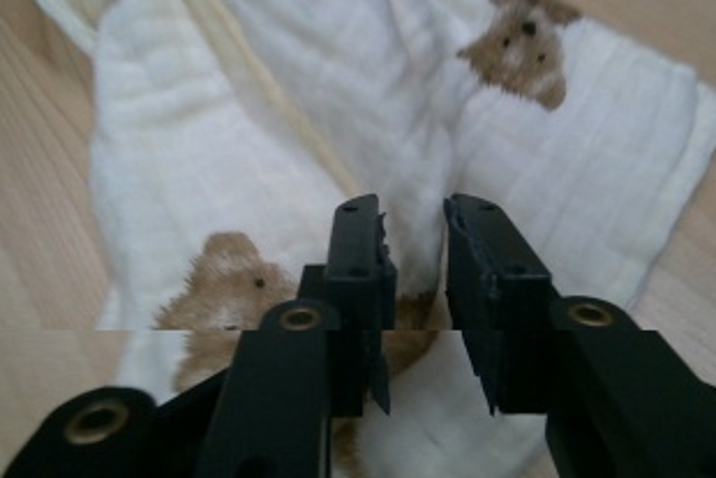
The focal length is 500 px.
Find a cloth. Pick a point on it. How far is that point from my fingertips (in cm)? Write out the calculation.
Where the fingertips would meet: pixel (410, 229), depth ~ 11.2 cm
Cloth: pixel (340, 61), depth ~ 13.0 cm
Ahead = object depth - fingertip depth = 13.0 - 11.2 = 1.8 cm
Right of the fingertips ~ -1.7 cm
Down from the fingertips ~ -4.3 cm
Total distance = sqrt(ahead**2 + right**2 + down**2) = sqrt(1.8**2 + (-1.7)**2 + (-4.3)**2) = 5.0 cm
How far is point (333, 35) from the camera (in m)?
0.13
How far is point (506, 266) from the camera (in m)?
0.07
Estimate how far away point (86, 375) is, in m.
0.13
